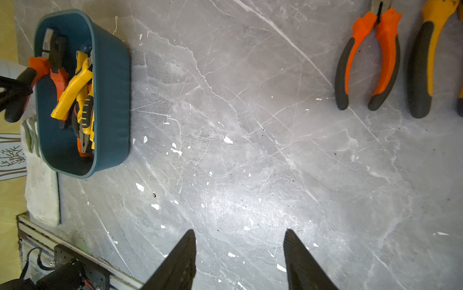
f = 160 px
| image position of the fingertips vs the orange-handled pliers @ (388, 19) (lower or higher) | Lower. |
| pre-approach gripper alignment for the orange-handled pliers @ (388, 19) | 5.9 in to the right and 4.7 in up. |
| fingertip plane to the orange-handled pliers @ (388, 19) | 5.4 in. |
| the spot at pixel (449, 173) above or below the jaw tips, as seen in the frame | Above. |
